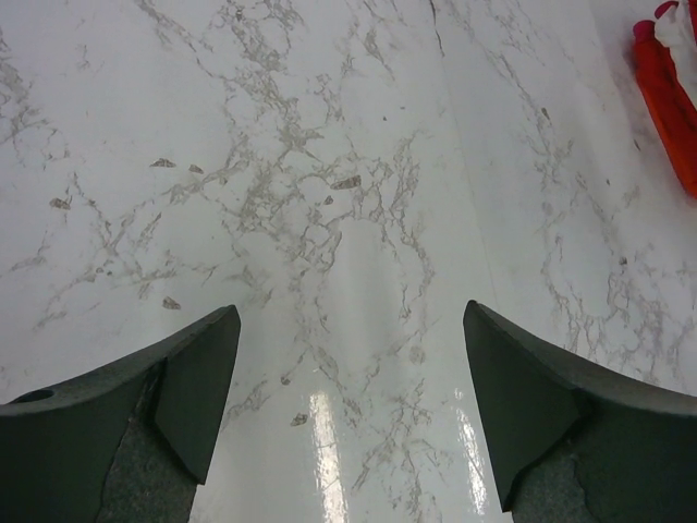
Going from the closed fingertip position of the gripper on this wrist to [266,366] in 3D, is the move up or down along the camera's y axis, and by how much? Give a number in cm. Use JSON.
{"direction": "down", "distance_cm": 4.5}

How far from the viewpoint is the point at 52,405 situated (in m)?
0.065

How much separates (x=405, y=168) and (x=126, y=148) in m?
0.199

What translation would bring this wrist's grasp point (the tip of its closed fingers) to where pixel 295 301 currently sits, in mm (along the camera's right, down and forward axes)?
(-37, 6, 131)

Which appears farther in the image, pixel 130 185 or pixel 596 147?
pixel 596 147

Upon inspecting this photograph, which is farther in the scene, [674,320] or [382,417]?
[674,320]

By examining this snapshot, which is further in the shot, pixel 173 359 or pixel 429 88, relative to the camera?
pixel 429 88

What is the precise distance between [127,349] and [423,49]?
0.341 metres

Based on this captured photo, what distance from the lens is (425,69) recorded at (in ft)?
1.247

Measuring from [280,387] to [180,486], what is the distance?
16.4cm

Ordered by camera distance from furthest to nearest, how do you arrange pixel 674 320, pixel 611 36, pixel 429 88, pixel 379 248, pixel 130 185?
pixel 611 36 > pixel 674 320 > pixel 429 88 > pixel 379 248 > pixel 130 185

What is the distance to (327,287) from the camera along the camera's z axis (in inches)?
11.46

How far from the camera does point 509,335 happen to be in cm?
11.2

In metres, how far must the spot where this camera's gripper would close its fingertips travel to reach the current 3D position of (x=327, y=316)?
0.138

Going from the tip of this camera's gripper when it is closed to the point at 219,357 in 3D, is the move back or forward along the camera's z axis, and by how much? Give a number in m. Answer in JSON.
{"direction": "back", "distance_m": 0.022}

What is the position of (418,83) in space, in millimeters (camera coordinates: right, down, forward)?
(56, -158, 373)

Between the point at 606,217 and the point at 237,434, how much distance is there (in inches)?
15.14

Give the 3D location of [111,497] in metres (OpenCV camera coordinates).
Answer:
(-0.043, 0.041, 0.074)

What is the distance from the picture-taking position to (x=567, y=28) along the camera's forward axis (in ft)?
1.570

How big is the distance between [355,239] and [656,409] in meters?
0.252

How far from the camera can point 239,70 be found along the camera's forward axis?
1.021ft

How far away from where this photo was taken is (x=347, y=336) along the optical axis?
0.942 ft

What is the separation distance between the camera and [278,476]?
0.814ft

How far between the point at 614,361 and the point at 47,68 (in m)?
0.478

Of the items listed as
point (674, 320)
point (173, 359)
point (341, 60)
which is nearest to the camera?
point (173, 359)

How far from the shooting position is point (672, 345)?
400 millimetres

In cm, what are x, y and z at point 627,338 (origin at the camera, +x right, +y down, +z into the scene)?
(24.6, 6.8, 38.1)
